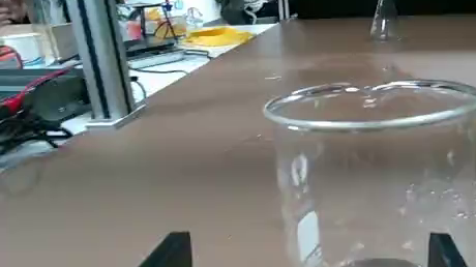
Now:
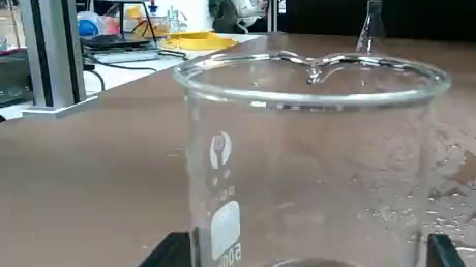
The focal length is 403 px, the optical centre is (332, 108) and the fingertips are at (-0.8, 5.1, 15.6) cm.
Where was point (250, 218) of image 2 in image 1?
[328, 226]
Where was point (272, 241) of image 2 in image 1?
[347, 244]
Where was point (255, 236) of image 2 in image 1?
[333, 241]
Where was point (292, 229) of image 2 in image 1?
[362, 233]
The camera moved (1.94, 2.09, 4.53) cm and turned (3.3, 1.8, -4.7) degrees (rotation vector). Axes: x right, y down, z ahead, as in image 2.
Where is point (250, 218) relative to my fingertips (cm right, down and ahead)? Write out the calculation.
Same point in image 1: (328, 226)
Lens distortion: small
Corrected for the turn = (328, 226) rotated by (-3.3, -1.8, 4.7) degrees = (304, 251)
Shift in x = 304 - 250 = 54 px
Pixels from centre = 304 - 332 = -28 px
Depth = (focal length * move right - pixels from centre * move ahead) / shift = (403 * 1.94 - (-28) * 4.53) / 54 = (781.82 - (-126.84)) / 54 = 908.66 / 54 = 16.8 cm
Right of the camera = (x - centre x) * depth / focal length = (250 - 332) * 16.8 / 403 = -3.4 cm
Down from the camera = (y - centre y) * depth / focal length = (218 - 108) * 16.8 / 403 = 4.6 cm
From the fingertips = (right, down, depth) - fingertips = (-3.4, 4.6, 16.8) - (-0.8, 5.1, 15.6) = (-2.6, -0.5, 1.2) cm
Between the fingers? maybe
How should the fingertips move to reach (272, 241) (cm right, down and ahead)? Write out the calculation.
Same point in image 1: (347, 244)
Lens distortion: small
Corrected for the turn = (347, 244) rotated by (-3.3, -1.8, 4.7) degrees = (322, 271)
Shift in x = 322 - 272 = 50 px
Pixels from centre = 322 - 332 = -10 px
Depth = (focal length * move right - pixels from centre * move ahead) / shift = (403 * 1.94 - (-10) * 4.53) / 50 = (781.82 - (-45.3)) / 50 = 827.12 / 50 = 16.5 cm
Right of the camera = (x - centre x) * depth / focal length = (272 - 332) * 16.5 / 403 = -2.5 cm
Down from the camera = (y - centre y) * depth / focal length = (241 - 108) * 16.5 / 403 = 5.4 cm
From the fingertips = (right, down, depth) - fingertips = (-2.5, 5.4, 16.5) - (-0.8, 5.1, 15.6) = (-1.7, 0.3, 0.9) cm
Between the fingers? maybe
